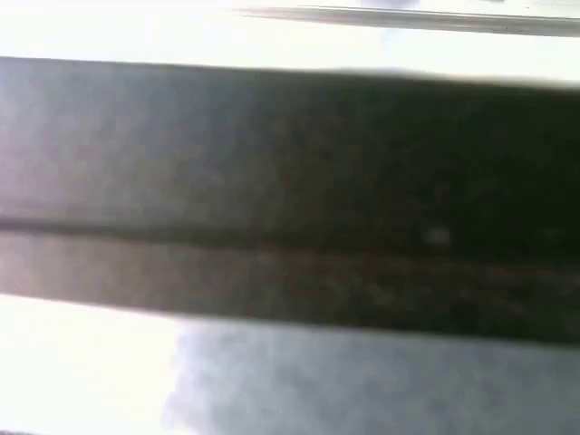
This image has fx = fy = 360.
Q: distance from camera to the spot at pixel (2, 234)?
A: 17.5 centimeters.
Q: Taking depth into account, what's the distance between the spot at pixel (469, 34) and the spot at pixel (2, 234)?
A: 26.2 centimeters.
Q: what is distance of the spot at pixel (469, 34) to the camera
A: 19.0 centimeters.
